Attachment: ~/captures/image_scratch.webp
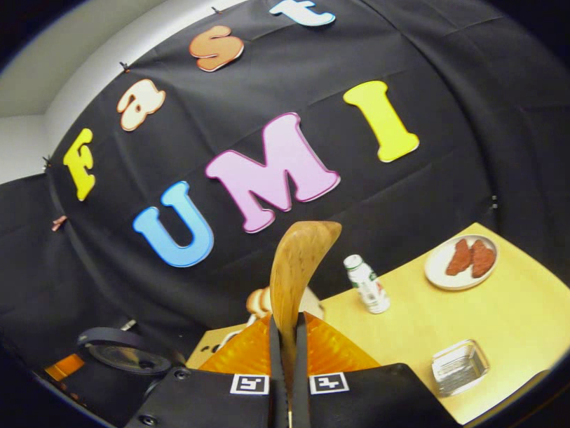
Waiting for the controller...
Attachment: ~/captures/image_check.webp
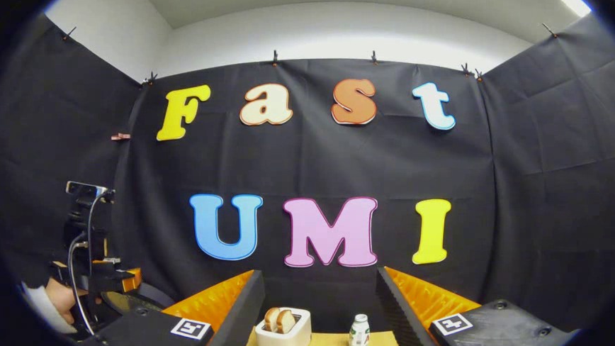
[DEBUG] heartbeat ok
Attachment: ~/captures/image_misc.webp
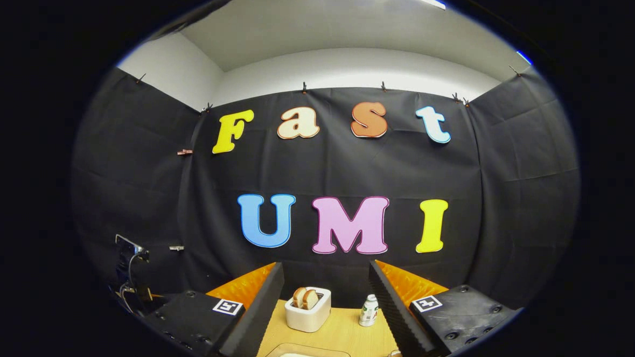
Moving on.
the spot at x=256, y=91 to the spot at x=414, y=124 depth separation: 34 cm.
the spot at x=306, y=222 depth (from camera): 82 cm.
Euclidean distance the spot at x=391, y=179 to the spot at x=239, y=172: 80 cm.
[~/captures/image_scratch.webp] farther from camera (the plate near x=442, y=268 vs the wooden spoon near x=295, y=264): The plate.
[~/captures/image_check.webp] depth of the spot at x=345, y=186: 90 cm.
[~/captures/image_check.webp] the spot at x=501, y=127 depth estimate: 85 cm.
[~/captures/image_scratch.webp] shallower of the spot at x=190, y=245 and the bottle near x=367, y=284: The bottle near x=367, y=284.
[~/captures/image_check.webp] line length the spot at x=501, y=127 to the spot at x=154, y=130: 179 cm.
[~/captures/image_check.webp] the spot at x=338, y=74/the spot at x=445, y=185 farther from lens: The spot at x=338, y=74.
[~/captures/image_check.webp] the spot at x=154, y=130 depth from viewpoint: 98 cm.
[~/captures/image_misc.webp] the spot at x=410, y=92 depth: 97 cm.
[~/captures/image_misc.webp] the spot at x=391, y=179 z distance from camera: 81 cm.
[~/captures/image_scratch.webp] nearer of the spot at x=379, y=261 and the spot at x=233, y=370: The spot at x=233, y=370.
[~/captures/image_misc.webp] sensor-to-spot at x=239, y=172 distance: 91 cm.
